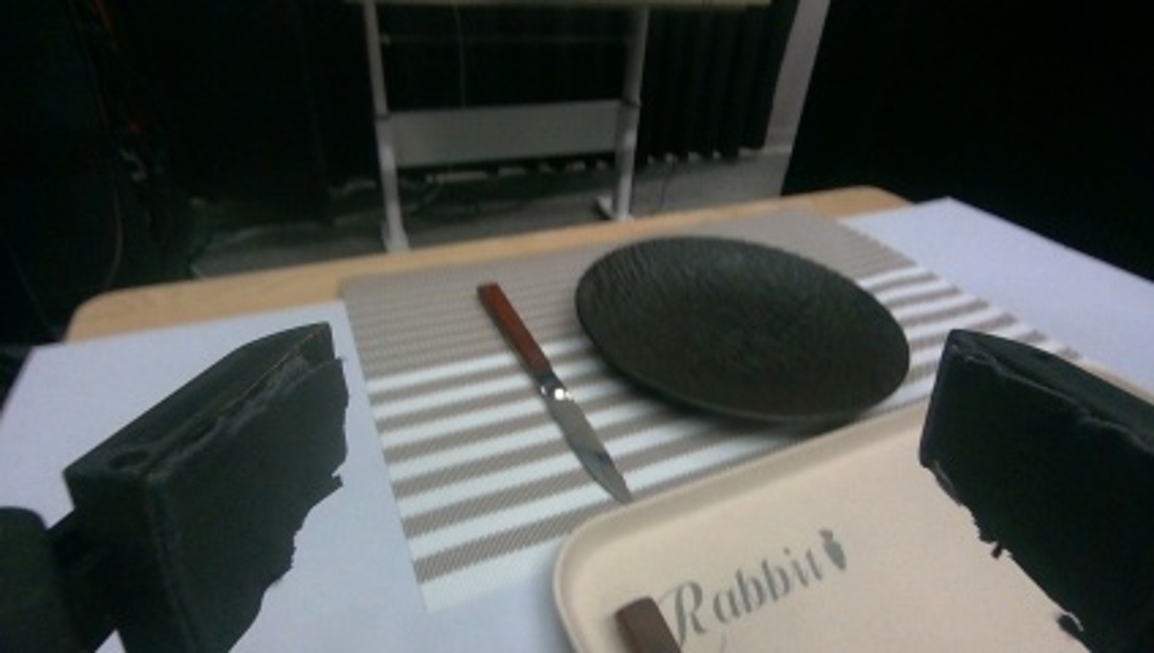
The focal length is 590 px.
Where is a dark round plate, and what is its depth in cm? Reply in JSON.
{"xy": [722, 319], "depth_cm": 39.6}
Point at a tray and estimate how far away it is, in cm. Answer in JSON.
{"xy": [815, 550], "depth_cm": 25.7}
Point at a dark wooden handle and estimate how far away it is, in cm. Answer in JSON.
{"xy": [493, 303], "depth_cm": 39.6}
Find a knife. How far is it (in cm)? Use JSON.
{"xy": [567, 414], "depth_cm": 32.0}
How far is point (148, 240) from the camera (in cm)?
127.5
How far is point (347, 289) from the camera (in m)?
0.42
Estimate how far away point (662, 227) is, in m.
0.57
